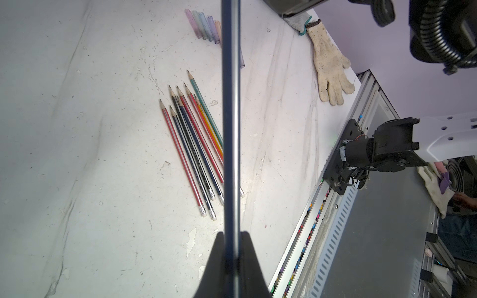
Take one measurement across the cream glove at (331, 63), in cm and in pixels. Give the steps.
True size ≈ 20.5 cm
Edge pixels: (324, 25), (339, 104)
Apparent size = √((339 − 324)² + (104 − 25)²) = 80 px
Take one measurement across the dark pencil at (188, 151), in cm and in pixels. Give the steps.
True size ≈ 18.6 cm
Edge pixels: (171, 106), (215, 220)
Apparent size = √((215 − 171)² + (220 − 106)²) = 122 px
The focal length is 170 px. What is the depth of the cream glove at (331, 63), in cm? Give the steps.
Depth = focal length × true size ÷ apparent size = 170 × 20.5 ÷ 80 = 43.6 cm
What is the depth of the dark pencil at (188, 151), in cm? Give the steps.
Depth = focal length × true size ÷ apparent size = 170 × 18.6 ÷ 122 = 25.9 cm
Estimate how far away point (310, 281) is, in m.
0.345
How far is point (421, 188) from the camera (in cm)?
60.8
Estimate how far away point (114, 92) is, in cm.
23.9
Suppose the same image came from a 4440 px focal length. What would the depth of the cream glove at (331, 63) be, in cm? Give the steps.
Depth = focal length × true size ÷ apparent size = 4440 × 20.5 ÷ 80 = 1137.8 cm
